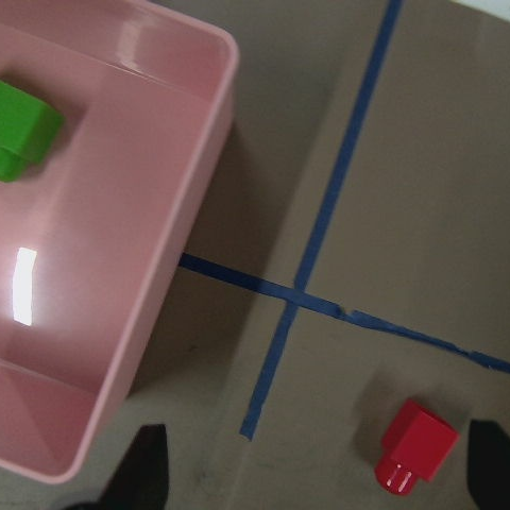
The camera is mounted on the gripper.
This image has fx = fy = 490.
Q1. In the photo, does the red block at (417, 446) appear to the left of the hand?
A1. no

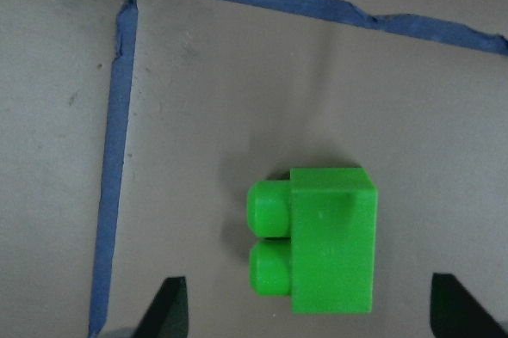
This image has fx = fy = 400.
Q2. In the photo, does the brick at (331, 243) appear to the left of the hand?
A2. no

